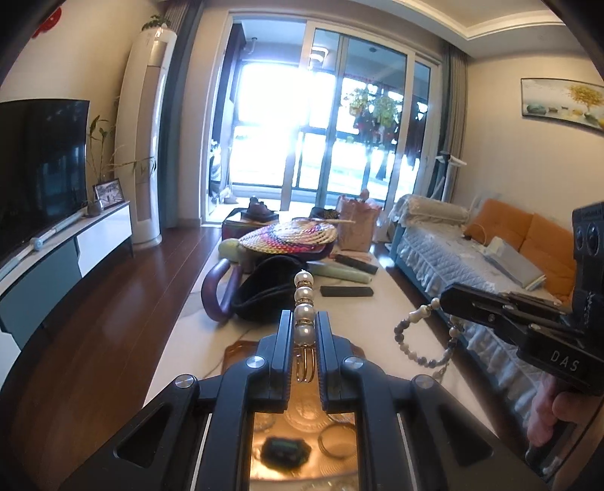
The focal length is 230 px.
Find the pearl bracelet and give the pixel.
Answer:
(304, 302)

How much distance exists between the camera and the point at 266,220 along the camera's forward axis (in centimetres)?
84.7

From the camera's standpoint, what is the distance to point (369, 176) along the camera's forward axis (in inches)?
90.68

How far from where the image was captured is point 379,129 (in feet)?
6.668

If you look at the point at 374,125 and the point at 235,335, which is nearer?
the point at 235,335

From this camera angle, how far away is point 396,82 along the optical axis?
176.9 cm

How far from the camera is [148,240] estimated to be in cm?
150.5

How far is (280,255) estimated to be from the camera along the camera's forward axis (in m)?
0.548

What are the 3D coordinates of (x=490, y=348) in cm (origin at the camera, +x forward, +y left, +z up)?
(73.0, -84.0, -41.3)

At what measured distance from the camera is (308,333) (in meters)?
0.114

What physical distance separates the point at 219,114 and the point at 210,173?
799 mm

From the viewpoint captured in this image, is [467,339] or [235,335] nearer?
[235,335]

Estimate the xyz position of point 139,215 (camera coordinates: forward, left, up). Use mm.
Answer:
(1381, 1201, 300)

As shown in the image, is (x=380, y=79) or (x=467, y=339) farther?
(x=380, y=79)

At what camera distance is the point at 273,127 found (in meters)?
3.035

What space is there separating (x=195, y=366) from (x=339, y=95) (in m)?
2.305

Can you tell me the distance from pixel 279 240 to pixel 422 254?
1.140 m

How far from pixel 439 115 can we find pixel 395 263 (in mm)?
1670
